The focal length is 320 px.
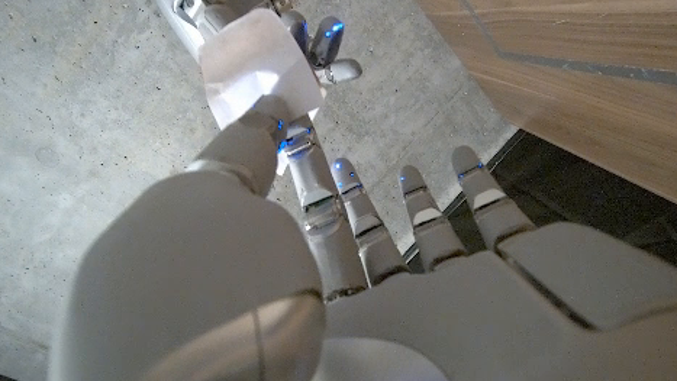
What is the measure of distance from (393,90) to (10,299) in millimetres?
1175

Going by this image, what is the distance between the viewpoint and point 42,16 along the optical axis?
0.679 m

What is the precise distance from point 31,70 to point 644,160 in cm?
113.0

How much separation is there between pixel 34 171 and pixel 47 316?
432 mm

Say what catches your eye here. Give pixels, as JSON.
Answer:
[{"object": "white backing", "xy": [252, 64]}]

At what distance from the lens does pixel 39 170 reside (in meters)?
0.794

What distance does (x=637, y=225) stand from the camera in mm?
518

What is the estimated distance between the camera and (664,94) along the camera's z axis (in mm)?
318

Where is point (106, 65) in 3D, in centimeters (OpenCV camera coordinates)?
(-50.2, -24.8, 72.2)

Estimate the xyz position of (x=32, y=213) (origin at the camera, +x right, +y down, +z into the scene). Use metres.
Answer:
(-0.769, 0.055, 0.833)

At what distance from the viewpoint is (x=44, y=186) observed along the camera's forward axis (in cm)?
80.8

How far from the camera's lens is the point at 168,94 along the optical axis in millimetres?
755

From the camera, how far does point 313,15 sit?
718mm

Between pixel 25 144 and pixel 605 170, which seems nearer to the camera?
pixel 605 170

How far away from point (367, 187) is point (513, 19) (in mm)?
513

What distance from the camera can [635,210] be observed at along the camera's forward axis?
53.0 cm

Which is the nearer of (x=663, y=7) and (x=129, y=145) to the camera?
(x=663, y=7)

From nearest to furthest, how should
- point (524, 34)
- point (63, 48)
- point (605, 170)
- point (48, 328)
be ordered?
point (524, 34)
point (605, 170)
point (63, 48)
point (48, 328)
